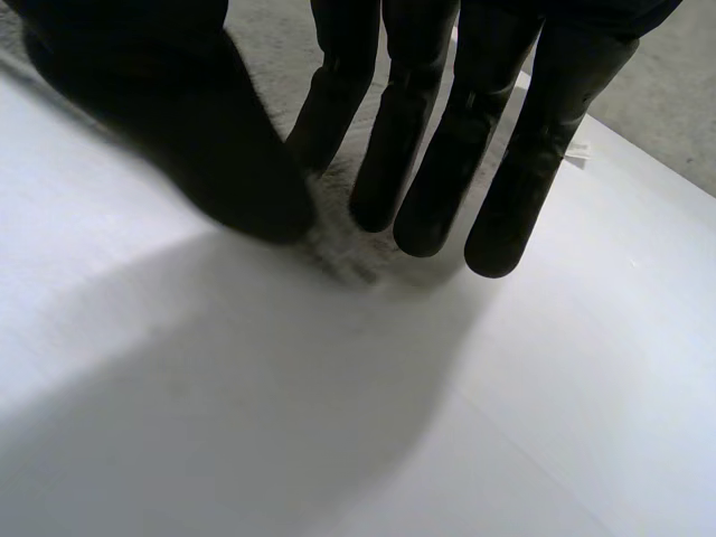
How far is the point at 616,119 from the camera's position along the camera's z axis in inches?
21.29

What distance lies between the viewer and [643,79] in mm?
511

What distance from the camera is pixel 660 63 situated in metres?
0.497

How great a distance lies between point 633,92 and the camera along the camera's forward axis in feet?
1.710

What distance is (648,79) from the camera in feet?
1.668

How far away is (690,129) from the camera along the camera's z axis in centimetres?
50.3
